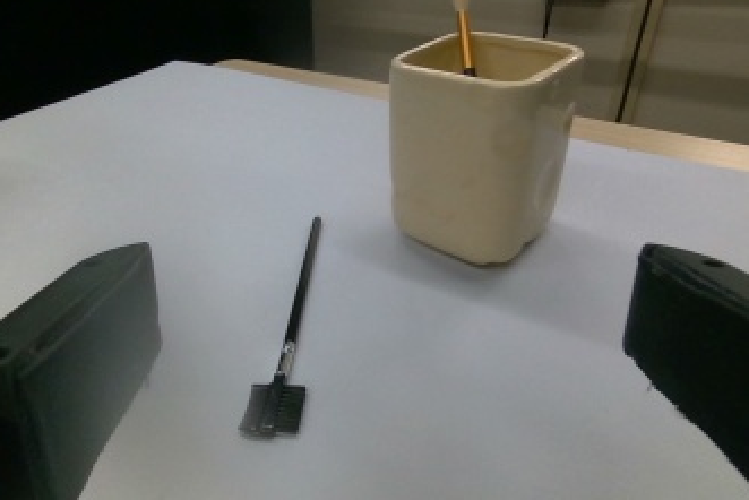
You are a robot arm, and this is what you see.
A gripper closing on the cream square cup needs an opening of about 95 mm.
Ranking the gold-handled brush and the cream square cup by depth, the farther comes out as the gold-handled brush.
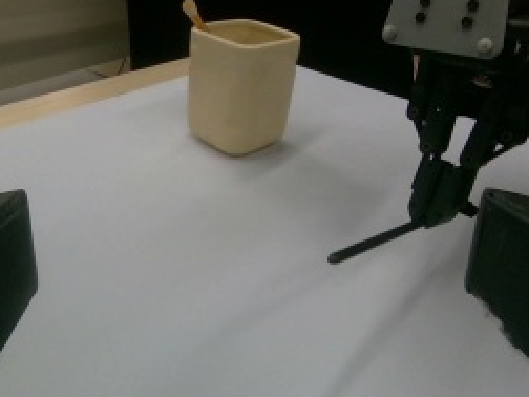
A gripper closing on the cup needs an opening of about 95 mm.
